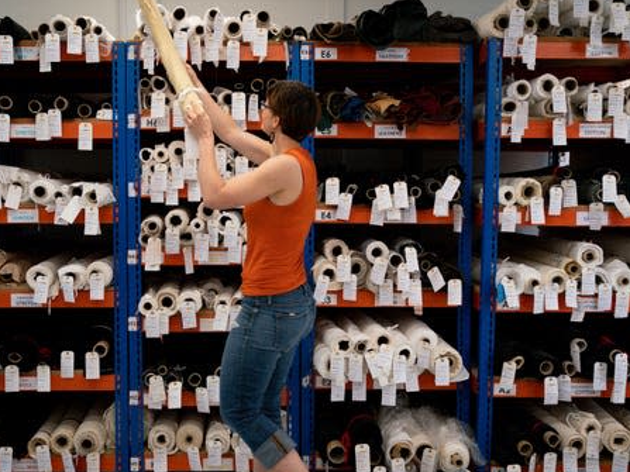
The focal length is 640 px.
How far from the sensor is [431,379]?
349cm

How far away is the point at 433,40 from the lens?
11.5 feet

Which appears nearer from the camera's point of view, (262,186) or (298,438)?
(262,186)

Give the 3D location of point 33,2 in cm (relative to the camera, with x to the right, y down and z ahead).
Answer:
(-192, -159, 428)

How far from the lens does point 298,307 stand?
261 cm

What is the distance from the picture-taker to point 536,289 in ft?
11.2

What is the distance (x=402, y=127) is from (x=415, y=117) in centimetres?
8

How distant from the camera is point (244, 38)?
3.35m

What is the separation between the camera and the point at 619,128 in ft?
11.4

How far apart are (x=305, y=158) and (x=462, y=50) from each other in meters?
1.46

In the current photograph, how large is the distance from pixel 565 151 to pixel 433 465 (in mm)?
2303

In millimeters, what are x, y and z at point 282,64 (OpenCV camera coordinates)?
(-188, -982, 3683)

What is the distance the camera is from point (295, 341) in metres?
2.63

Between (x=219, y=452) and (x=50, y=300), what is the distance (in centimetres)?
122

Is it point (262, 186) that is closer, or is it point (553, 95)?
point (262, 186)

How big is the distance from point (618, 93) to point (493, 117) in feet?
2.09

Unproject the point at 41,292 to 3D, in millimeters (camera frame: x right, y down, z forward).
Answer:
(-1429, 294, 3272)

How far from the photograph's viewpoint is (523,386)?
3.53 meters

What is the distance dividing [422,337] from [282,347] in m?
1.11
